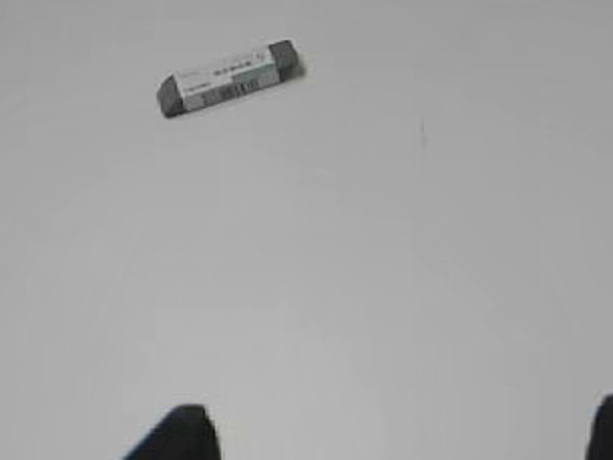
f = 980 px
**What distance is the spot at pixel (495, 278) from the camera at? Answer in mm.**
Its depth is about 380 mm.

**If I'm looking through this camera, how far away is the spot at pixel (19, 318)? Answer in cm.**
Its depth is about 40.3 cm.

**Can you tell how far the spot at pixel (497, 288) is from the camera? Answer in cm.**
37.8 cm.

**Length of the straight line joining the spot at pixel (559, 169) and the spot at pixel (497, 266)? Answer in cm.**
Close to 5.4 cm.

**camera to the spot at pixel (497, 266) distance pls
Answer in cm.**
Approximately 38.3 cm.

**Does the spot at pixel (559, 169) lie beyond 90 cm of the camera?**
nope

